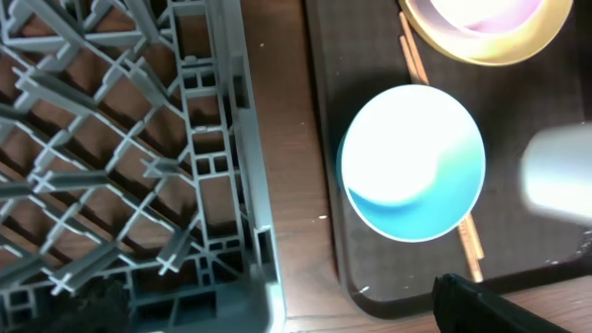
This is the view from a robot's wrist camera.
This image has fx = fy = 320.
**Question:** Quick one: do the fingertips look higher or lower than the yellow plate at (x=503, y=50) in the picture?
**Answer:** lower

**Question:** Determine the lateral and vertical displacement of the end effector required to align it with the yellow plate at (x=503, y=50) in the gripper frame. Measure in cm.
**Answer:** right by 21.2 cm and up by 5.0 cm

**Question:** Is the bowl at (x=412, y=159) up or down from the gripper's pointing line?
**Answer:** down

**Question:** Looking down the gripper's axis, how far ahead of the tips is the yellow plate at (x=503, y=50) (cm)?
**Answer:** 25.1 cm

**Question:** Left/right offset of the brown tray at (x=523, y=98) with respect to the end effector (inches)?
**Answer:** right by 9.6 in

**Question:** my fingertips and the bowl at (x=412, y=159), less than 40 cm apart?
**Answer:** yes

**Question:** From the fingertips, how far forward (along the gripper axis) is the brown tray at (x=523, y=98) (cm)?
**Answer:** 24.7 cm

